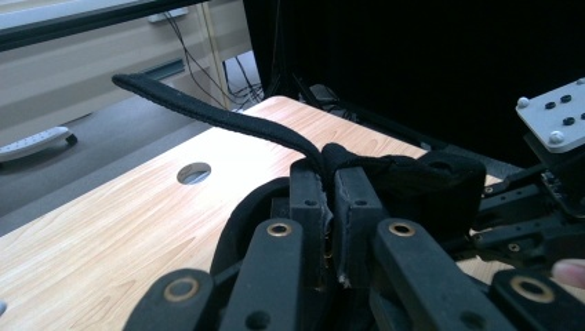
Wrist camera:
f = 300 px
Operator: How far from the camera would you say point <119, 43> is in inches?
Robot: 45.0
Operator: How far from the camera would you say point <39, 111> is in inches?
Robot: 41.9
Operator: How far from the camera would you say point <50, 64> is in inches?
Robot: 40.3
